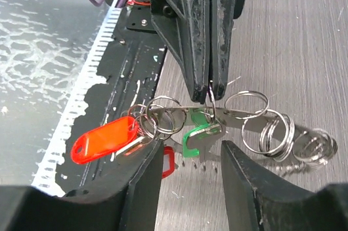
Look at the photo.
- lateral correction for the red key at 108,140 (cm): 4.9 to the left
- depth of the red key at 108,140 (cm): 15.0
